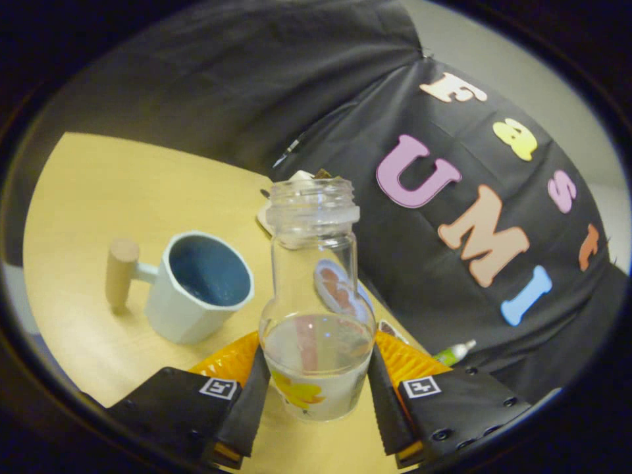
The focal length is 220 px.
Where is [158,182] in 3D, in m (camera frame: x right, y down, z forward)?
(-0.348, -0.143, 0.368)

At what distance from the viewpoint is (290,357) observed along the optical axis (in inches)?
3.48

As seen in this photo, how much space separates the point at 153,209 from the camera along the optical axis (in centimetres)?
30.0

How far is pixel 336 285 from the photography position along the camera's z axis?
93 millimetres

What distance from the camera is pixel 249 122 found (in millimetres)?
712

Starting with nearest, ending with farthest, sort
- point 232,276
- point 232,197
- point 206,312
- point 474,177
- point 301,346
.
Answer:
point 301,346 → point 206,312 → point 232,276 → point 232,197 → point 474,177

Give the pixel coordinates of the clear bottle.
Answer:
(316, 296)

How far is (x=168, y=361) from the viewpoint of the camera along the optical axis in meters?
0.140

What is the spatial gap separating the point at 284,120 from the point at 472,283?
109.5 centimetres

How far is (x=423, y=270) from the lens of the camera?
2.448 ft

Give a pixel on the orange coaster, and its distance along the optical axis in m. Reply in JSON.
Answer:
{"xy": [232, 361], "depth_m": 0.093}

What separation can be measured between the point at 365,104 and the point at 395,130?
261 mm

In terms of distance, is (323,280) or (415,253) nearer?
(323,280)

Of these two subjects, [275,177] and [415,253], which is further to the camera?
[275,177]

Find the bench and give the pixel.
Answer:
(94, 197)

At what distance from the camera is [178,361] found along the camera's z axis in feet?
0.490

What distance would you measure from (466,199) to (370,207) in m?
0.406

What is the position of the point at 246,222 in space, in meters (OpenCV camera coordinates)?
(-0.162, -0.039, 0.485)

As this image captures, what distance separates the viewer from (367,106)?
0.900m

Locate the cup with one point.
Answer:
(201,286)

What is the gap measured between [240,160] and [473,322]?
126.2 cm
